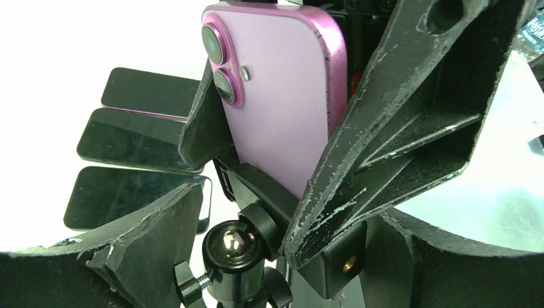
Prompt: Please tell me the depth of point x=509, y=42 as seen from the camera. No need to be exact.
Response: Approx. 3 inches

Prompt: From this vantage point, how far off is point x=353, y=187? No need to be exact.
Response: Approx. 4 inches

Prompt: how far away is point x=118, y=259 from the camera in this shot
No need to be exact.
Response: Approx. 3 inches

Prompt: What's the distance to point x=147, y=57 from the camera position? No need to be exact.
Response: Approx. 16 inches

